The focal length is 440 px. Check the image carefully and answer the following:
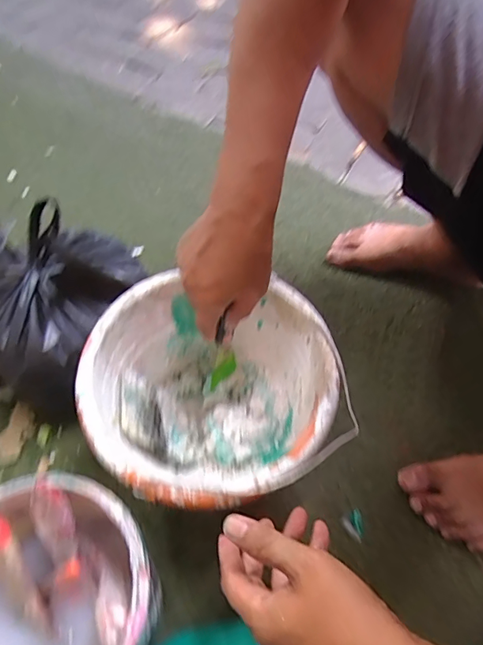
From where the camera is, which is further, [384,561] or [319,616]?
[384,561]

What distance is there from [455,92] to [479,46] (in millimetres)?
38

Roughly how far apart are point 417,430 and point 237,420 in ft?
0.749

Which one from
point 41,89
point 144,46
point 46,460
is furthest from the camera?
point 144,46

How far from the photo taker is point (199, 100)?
101.3 centimetres

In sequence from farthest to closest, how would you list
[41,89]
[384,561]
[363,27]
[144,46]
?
[144,46], [41,89], [384,561], [363,27]

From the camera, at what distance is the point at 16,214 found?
79.2cm

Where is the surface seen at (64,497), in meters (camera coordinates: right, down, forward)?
(-0.141, 0.139, 0.348)

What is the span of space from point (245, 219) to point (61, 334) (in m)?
0.259

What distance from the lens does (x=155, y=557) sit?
454 mm

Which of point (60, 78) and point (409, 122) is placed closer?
point (409, 122)

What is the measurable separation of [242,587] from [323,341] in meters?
0.227

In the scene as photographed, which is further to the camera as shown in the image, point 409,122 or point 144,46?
point 144,46

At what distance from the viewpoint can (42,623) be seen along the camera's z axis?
14.18 inches

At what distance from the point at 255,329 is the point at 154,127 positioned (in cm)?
60.0

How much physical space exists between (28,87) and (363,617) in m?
1.140

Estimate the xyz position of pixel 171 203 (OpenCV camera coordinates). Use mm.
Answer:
(-125, -213, 783)

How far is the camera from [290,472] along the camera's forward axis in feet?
1.177

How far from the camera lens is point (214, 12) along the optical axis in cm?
125.5

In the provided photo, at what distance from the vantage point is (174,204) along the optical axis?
79.2cm

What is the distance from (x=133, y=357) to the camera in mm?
488

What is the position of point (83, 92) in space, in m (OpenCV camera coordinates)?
(-0.364, -0.529, 1.009)

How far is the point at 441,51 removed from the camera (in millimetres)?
377
